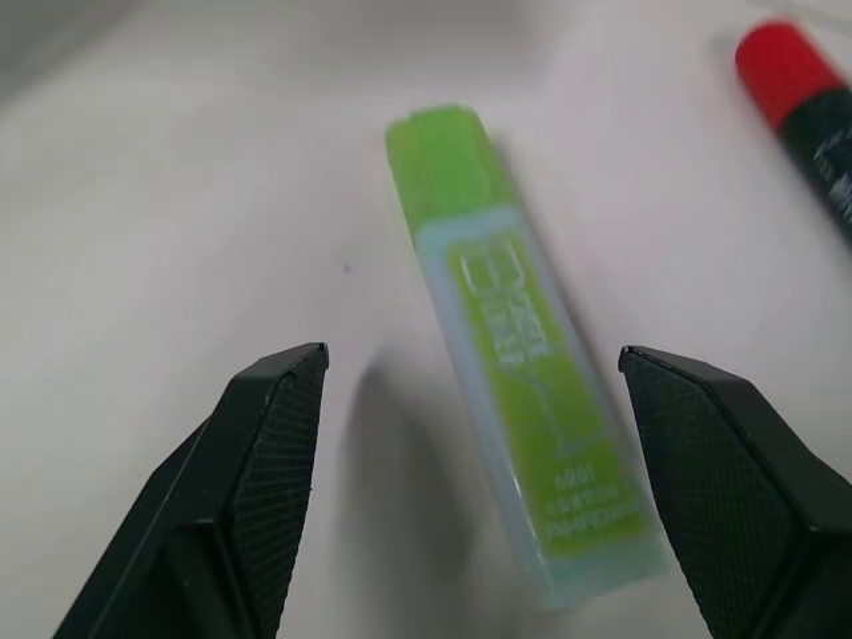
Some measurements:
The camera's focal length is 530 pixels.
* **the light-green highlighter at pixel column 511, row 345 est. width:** 2.6 centimeters
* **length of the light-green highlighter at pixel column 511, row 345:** 11.2 centimeters
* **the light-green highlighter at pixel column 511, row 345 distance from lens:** 10.5 centimeters
